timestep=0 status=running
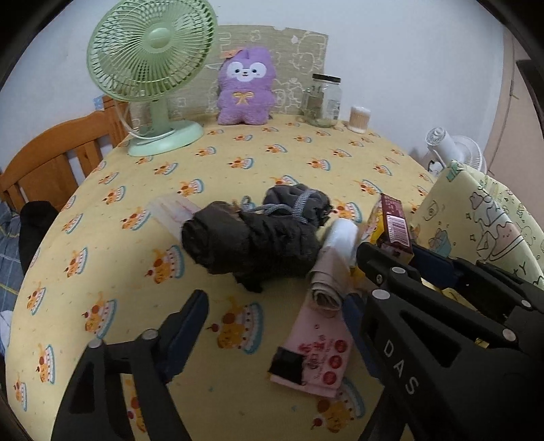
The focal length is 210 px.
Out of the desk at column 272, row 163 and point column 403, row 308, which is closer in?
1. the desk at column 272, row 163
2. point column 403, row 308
2
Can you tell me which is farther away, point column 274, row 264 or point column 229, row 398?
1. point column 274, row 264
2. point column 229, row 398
1
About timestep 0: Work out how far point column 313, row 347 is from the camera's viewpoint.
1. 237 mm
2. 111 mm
2
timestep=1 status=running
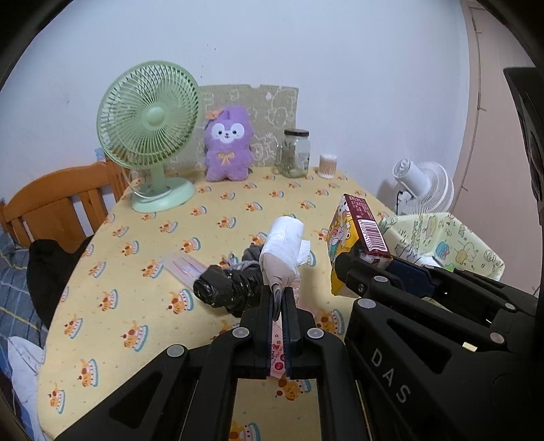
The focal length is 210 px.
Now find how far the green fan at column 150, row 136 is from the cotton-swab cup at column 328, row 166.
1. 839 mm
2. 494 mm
2
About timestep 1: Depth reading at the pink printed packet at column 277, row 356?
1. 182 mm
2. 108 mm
1
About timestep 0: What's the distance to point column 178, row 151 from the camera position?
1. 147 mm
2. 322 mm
2
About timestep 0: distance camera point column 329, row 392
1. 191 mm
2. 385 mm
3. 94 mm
3
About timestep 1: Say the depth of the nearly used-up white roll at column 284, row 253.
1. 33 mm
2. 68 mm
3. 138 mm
3
